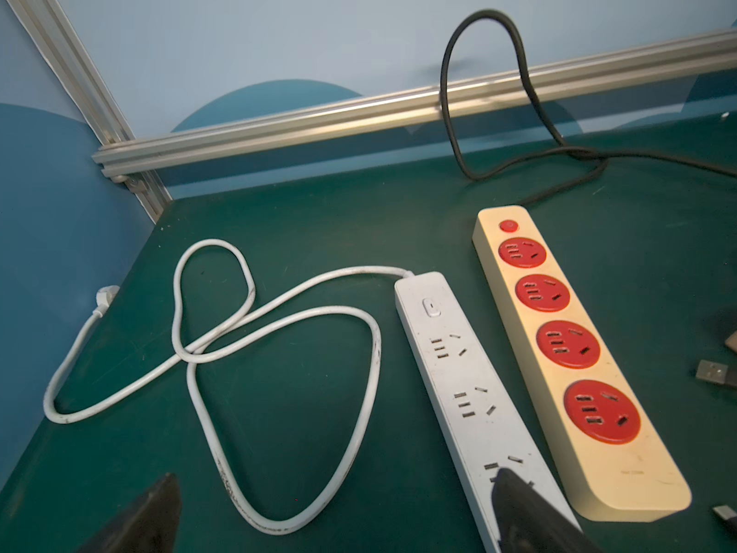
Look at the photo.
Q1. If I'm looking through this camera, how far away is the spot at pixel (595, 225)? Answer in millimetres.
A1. 335 millimetres.

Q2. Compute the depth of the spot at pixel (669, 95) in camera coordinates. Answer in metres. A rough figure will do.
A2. 0.44 metres.

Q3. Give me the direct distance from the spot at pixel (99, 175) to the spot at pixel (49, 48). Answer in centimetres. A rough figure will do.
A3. 13 centimetres.

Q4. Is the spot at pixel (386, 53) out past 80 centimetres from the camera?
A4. No.

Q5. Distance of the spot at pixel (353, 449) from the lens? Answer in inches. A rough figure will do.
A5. 8 inches.

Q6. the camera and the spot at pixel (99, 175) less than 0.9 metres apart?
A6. Yes.

